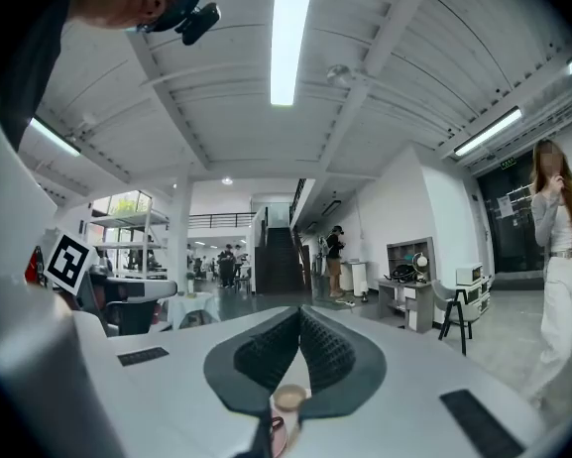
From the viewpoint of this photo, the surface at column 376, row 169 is 9.5 ft away.
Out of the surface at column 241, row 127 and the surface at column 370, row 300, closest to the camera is the surface at column 241, row 127.
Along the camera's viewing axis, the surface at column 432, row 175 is 5.9 ft out.
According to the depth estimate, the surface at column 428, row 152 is 6.3 ft from the camera.
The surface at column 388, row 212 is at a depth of 8.8 ft.
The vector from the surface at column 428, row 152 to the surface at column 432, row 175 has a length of 1.9 ft.
